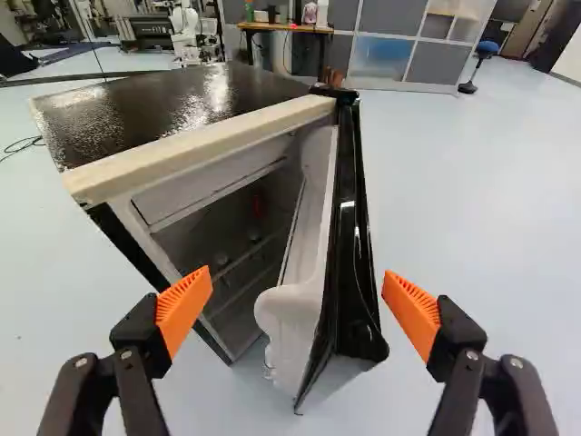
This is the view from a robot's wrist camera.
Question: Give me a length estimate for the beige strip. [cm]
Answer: close to 42.4 cm

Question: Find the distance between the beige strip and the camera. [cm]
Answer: It's about 21.6 cm away.

